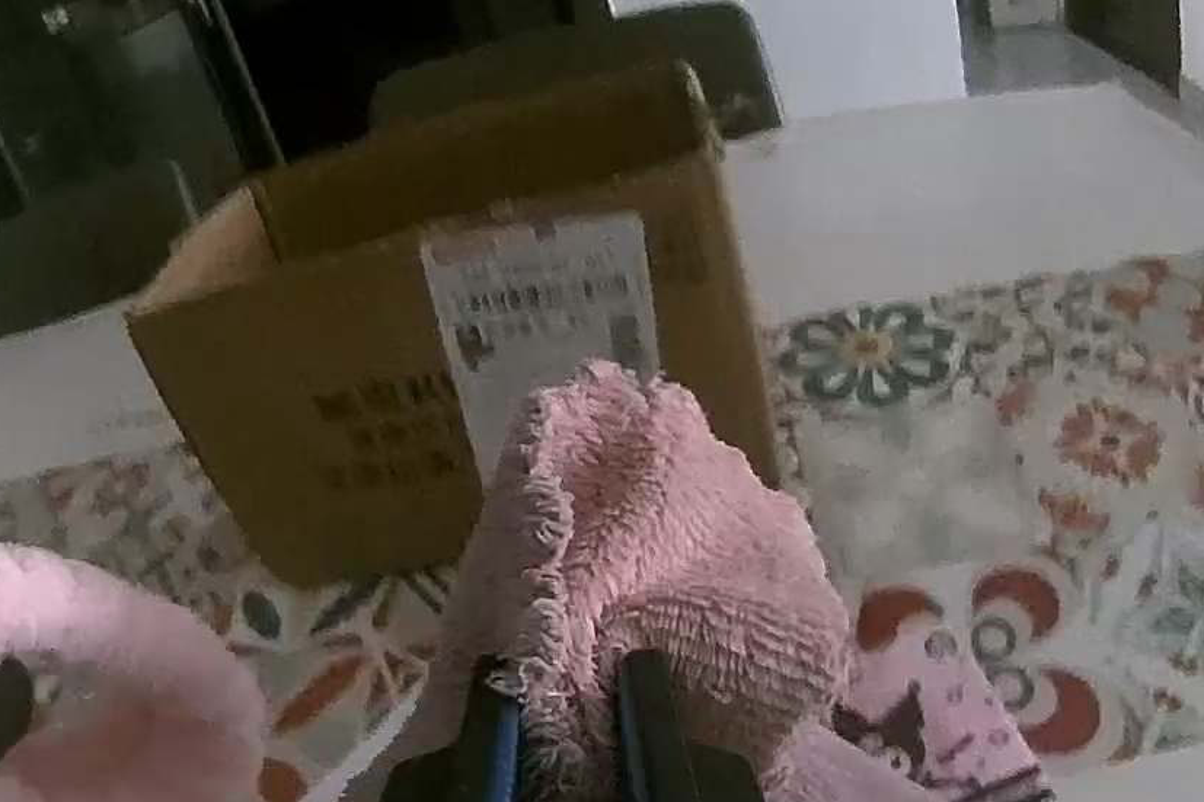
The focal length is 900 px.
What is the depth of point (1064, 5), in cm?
291.6
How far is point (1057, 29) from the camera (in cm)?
297.8
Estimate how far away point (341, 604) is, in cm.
39.0
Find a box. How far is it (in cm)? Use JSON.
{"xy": [288, 344], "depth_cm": 31.8}
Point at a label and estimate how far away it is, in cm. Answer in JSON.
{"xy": [532, 304], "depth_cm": 30.4}
